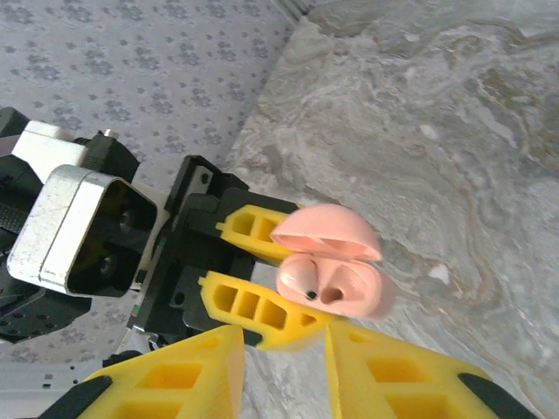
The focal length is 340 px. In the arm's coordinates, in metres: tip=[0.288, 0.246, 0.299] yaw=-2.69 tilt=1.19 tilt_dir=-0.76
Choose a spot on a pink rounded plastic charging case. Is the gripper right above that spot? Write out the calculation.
Pink rounded plastic charging case: pixel (336, 271)
Where the gripper would land: (520, 402)
Gap right in the image ≈ -0.002 m
Gap up in the image ≈ 0.032 m
Image right, in the arm's axes = (cos(yaw), sin(yaw)) = (cos(-2.69), sin(-2.69)) = (-0.900, -0.436)
Image up, in the arm's axes = (-sin(yaw), cos(yaw)) = (0.436, -0.900)
Move = gap right · image right + gap up · image up = -0.002 · (-0.900, -0.436) + 0.032 · (0.436, -0.900) = (0.016, -0.028) m
Target = tip + move = (0.288, 0.246) + (0.016, -0.028) = (0.304, 0.218) m
Length of the move = √(0.016² + (-0.028)²) = 0.032 m
Lined up (within 0.02 m)? 0.032 ≥ 0.02, so no
